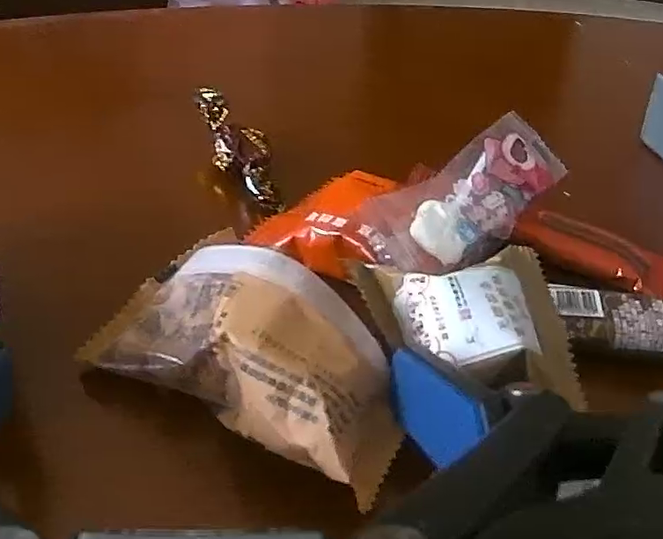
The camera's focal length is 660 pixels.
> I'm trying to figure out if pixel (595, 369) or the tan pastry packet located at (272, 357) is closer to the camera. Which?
the tan pastry packet located at (272, 357)
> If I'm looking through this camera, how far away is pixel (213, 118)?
29.0 cm
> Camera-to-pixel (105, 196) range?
26.3 cm
